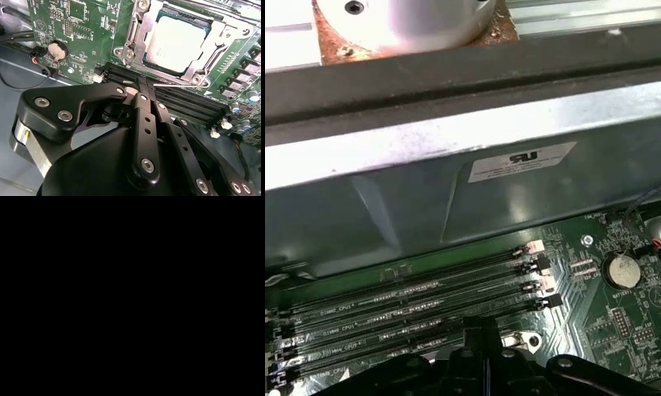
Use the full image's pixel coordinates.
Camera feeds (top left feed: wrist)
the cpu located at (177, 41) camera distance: 134 millimetres
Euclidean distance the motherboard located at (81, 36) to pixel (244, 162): 222 millimetres
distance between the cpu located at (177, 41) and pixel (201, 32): 19 millimetres
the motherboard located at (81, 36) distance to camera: 163 millimetres
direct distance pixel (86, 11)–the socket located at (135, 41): 51 millimetres
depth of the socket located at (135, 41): 145 millimetres
